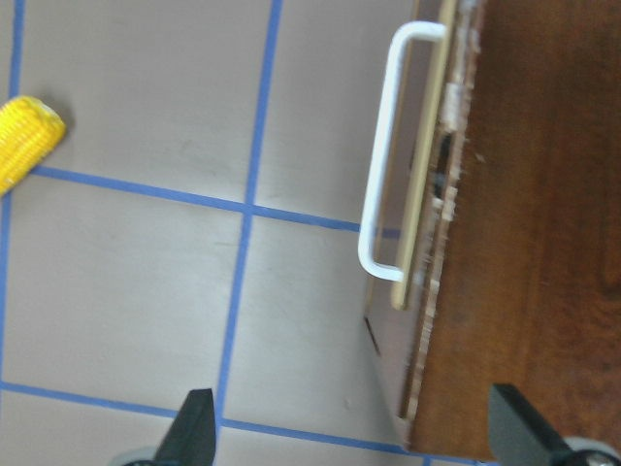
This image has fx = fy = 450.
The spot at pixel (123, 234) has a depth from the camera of 0.46 m.
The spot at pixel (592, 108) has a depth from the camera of 0.25 m.
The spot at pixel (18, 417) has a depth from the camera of 0.48 m.
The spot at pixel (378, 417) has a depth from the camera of 0.49 m.
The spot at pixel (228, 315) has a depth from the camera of 0.47 m.
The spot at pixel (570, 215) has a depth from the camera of 0.26 m.
